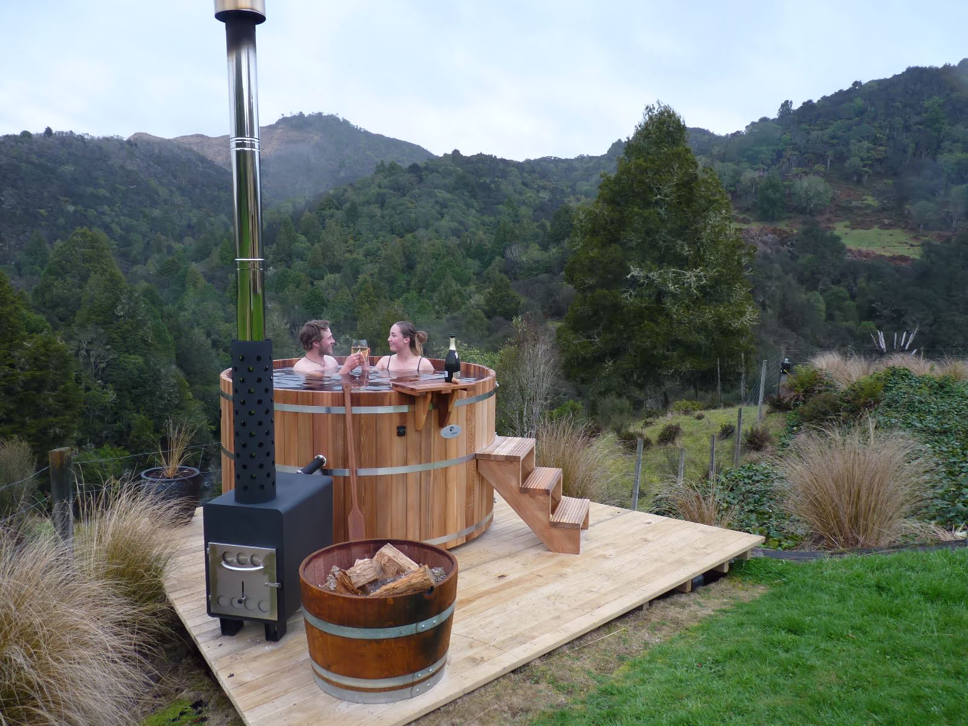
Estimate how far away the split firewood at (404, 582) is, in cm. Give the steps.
Edges: (371, 596), (431, 572)
Physical size ≈ 24.7 cm
Size in pixels = √((431 - 371)² + (596 - 572)²) = 65 px
Focal length ≈ 670 px
Depth = focal length × physical size / size in pixels = 670 × 24.7 / 65 = 254.6 cm
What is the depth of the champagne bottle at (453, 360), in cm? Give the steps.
Edges: (452, 332), (452, 381)
Physical size ≈ 30.1 cm
Size in pixels = 381 - 332 = 49 px
Depth = focal length × physical size / size in pixels = 670 × 30.1 / 49 = 411.6 cm
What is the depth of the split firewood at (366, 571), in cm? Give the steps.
Edges: (348, 576), (378, 563)
Physical size ≈ 13.0 cm
Size in pixels = √((378 - 348)² + (576 - 563)²) = 33 px
Depth = focal length × physical size / size in pixels = 670 × 13.0 / 33 = 263.9 cm
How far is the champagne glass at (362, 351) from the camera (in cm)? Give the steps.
Edges: (364, 339), (364, 366)
Physical size ≈ 20.2 cm
Size in pixels = 366 - 339 = 27 px
Depth = focal length × physical size / size in pixels = 670 × 20.2 / 27 = 501.3 cm
